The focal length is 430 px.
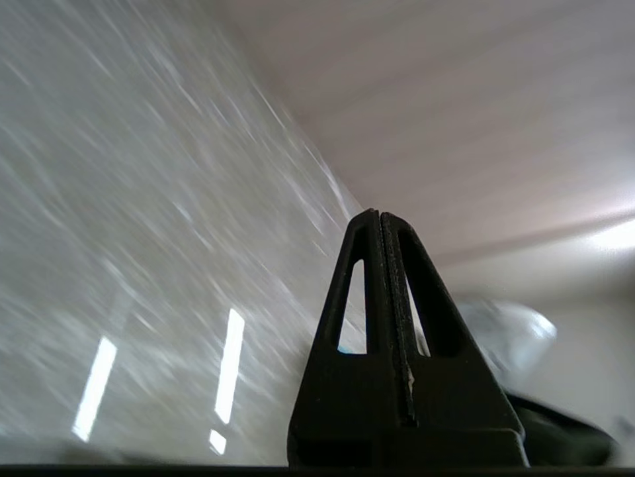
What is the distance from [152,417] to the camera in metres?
0.336

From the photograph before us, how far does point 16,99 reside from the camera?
1.007 feet

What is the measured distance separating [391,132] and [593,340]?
85.0 cm

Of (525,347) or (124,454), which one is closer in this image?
(124,454)

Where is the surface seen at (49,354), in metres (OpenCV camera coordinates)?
(-0.172, 0.075, 0.283)

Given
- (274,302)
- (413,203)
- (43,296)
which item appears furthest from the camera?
(413,203)

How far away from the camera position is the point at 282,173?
618 millimetres

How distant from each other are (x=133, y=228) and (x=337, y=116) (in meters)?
0.418

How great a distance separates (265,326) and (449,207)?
0.532 meters

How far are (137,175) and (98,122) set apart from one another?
5.2 cm

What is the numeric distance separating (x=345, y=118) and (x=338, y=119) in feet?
0.040

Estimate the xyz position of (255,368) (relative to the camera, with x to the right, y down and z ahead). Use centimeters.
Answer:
(-6.5, 13.8, 45.8)

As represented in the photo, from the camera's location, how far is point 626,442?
0.925 metres

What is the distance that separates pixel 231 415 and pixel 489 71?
22.11 inches

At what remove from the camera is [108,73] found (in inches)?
15.15

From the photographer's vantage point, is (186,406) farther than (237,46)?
No

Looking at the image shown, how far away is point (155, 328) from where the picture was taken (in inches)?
14.19

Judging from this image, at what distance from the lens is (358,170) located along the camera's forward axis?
798 mm

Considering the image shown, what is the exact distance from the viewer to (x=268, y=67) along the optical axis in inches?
24.64

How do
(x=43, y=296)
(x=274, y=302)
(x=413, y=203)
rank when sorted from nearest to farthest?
1. (x=43, y=296)
2. (x=274, y=302)
3. (x=413, y=203)

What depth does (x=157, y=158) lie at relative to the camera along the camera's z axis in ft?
1.347

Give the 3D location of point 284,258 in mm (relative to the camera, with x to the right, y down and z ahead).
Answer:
(-42, 27, 567)
